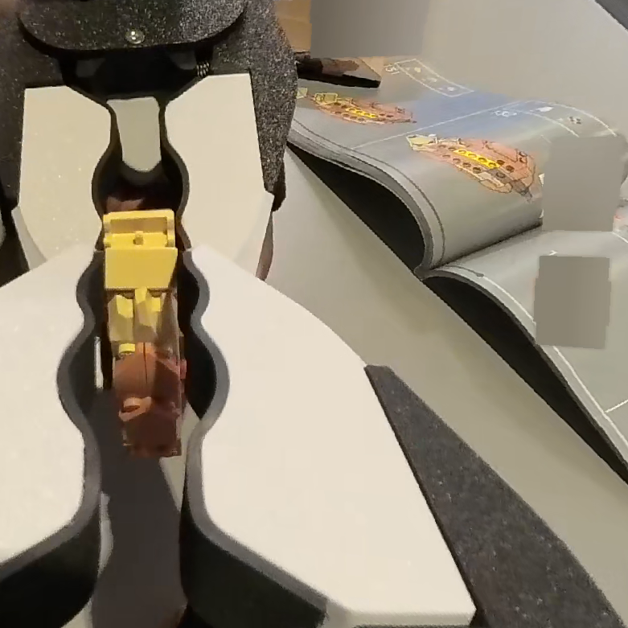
Operator: Distance of the surface at 417,194 from the lens?
Robot: 31.6 cm
Operator: Need depth of the surface at 28,494 from the camera.
Robot: 6.9 cm
Operator: In terms of distance to the camera, which is greater: the surface at 47,336 or the surface at 108,516?
Robot: the surface at 108,516
Operator: So how far away from us is the surface at 199,214 in this picture?
Robot: 17.3 cm
